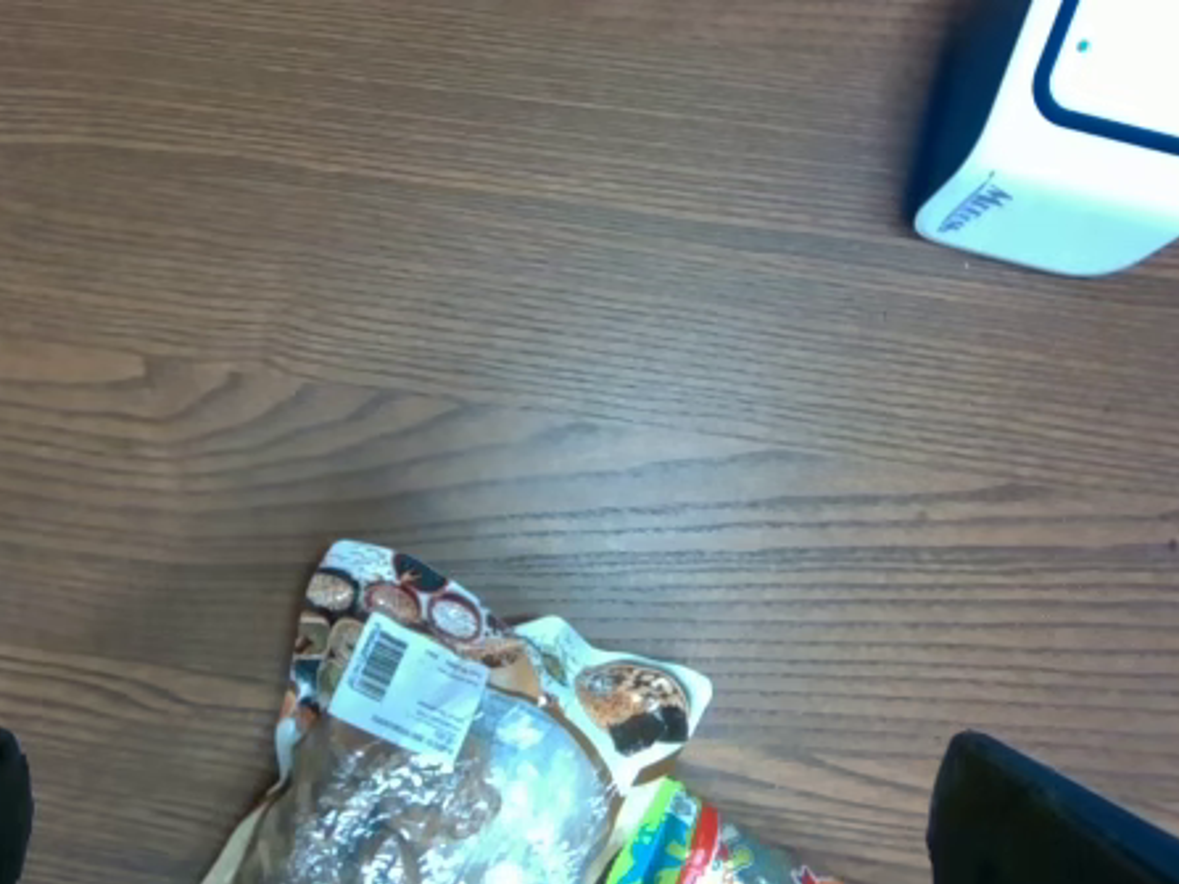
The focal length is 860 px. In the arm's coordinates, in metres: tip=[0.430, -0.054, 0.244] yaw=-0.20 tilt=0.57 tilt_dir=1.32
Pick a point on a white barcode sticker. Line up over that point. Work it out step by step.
White barcode sticker: pixel (407, 695)
Going straight down, the gripper lands at: (447, 636)
Error right in the image ≈ -0.014 m
Error up in the image ≈ -0.020 m
Image right, in the arm's axes = (cos(yaw), sin(yaw)) = (cos(-0.20), sin(-0.20)) = (0.980, -0.199)
Image up, in the arm's axes = (-sin(yaw), cos(yaw)) = (0.199, 0.980)
Move = error right · image right + error up · image up = -0.014 · (0.980, -0.199) + (-0.020) · (0.199, 0.980) = (-0.018, -0.017) m
Goal = tip + move = (0.430, -0.054) + (-0.018, -0.017) = (0.412, -0.071) m
Length of the move = √((-0.018)² + (-0.017)²) = 0.025 m
Lined up before moving (within 0.02 m)? 0.025 ≥ 0.02, so no
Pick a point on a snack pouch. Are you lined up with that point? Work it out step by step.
Snack pouch: pixel (483, 737)
Going straight down, the gripper lands at: (447, 636)
Error right in the image ≈ 0.013 m
Error up in the image ≈ -0.035 m
Image right, in the arm's axes = (cos(yaw), sin(yaw)) = (cos(-0.20), sin(-0.20)) = (0.980, -0.199)
Image up, in the arm's axes = (-sin(yaw), cos(yaw)) = (0.199, 0.980)
Move = error right · image right + error up · image up = 0.013 · (0.980, -0.199) + (-0.035) · (0.199, 0.980) = (0.006, -0.037) m
Goal = tip + move = (0.430, -0.054) + (0.006, -0.037) = (0.436, -0.091) m
Length of the move = √(0.006² + (-0.037)²) = 0.037 m
Lined up (within 0.02 m)? 0.037 ≥ 0.02, so no
